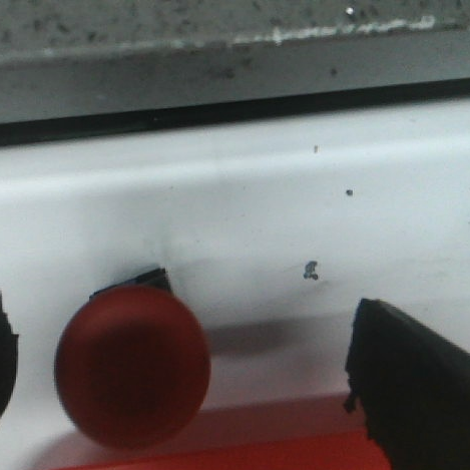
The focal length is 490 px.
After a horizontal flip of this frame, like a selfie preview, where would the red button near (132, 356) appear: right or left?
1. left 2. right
2. right
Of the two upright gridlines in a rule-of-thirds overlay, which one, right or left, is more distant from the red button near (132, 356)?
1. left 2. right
2. right
